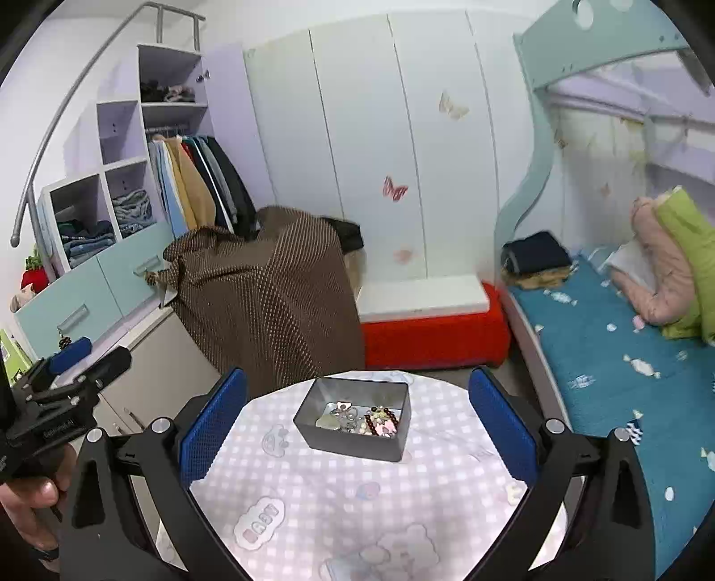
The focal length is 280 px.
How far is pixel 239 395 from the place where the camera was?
103mm

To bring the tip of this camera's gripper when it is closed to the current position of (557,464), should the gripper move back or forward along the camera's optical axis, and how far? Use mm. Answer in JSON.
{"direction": "back", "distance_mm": 82}

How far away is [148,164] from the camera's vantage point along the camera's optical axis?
79.2cm

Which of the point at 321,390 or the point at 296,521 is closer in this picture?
the point at 296,521

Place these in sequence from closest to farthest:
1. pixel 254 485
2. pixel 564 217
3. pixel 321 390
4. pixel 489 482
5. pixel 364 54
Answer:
1. pixel 489 482
2. pixel 254 485
3. pixel 321 390
4. pixel 364 54
5. pixel 564 217

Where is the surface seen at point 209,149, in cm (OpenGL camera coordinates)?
(-71.1, 68.4, -106.3)

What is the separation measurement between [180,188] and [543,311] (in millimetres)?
1539

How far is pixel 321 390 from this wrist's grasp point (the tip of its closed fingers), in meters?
0.318

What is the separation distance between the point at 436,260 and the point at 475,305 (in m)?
0.362

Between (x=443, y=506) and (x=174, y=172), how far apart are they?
1283 mm

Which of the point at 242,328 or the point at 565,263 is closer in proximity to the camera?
the point at 242,328

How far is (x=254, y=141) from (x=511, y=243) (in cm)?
138.8

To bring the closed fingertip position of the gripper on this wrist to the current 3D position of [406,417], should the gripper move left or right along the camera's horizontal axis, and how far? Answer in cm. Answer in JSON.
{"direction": "right", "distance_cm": 6.8}

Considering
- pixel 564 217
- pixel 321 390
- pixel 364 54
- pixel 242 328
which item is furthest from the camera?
pixel 564 217

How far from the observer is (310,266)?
2.978 ft

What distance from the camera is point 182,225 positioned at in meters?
0.925

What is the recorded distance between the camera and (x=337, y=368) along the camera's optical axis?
100.8 centimetres

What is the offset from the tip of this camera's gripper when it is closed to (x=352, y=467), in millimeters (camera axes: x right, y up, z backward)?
(-8, -207, -197)

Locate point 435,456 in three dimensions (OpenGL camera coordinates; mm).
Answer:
(106, -224, -315)

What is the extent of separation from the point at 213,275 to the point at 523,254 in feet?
4.059

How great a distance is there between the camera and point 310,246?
0.939 metres

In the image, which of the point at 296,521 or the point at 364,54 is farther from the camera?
the point at 364,54

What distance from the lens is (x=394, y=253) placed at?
144.0 centimetres

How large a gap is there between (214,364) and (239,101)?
1285 mm

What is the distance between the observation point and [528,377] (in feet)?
3.727

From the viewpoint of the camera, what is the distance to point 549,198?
1107 millimetres

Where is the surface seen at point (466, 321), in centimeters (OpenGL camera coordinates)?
(48.0, -13.2, -114.5)
